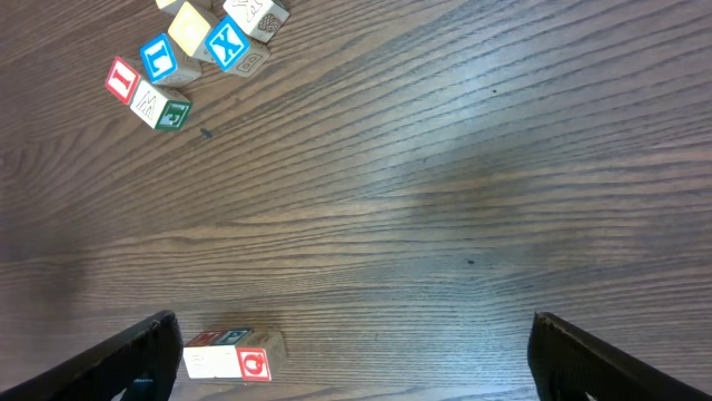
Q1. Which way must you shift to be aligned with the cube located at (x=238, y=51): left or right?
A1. left

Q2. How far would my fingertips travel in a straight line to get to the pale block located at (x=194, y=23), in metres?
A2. 0.27

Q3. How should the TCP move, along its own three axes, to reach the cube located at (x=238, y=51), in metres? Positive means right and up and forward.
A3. [-0.09, 0.06, 0.21]

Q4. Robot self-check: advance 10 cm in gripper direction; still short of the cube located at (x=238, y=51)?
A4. Yes

